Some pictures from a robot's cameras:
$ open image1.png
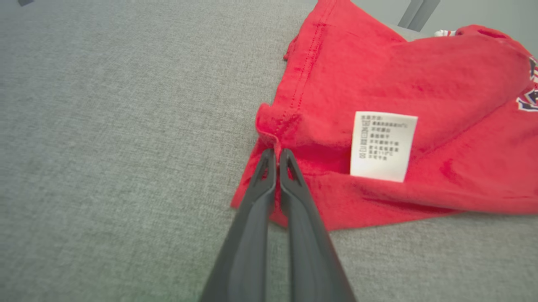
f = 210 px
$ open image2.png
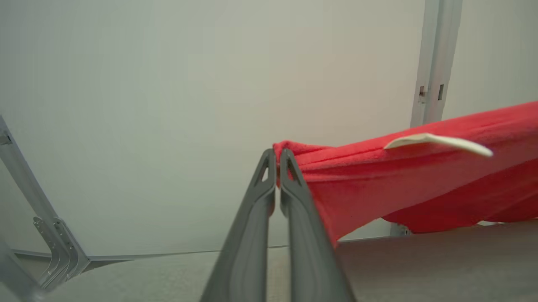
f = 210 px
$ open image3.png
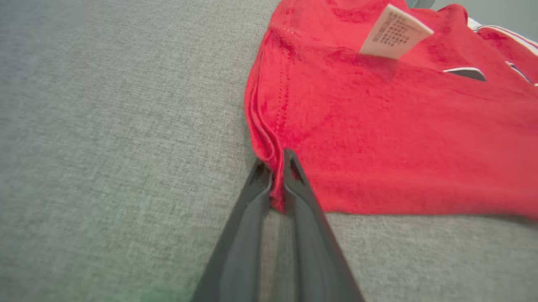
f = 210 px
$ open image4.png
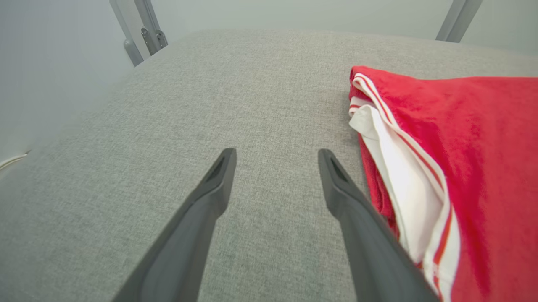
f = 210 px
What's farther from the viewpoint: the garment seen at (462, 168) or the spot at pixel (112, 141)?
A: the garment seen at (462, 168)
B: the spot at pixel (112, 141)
B
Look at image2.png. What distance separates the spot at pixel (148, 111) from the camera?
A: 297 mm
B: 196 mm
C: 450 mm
C
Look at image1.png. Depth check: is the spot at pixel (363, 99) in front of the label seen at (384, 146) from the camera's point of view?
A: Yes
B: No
B
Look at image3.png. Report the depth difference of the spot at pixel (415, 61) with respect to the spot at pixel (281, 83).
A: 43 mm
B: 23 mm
A
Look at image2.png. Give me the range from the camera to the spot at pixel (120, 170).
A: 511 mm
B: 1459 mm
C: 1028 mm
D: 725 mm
A
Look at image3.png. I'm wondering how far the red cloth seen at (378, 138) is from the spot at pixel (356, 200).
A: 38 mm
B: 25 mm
A
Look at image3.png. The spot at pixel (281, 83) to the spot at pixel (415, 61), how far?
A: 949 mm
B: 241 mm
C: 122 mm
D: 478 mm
C
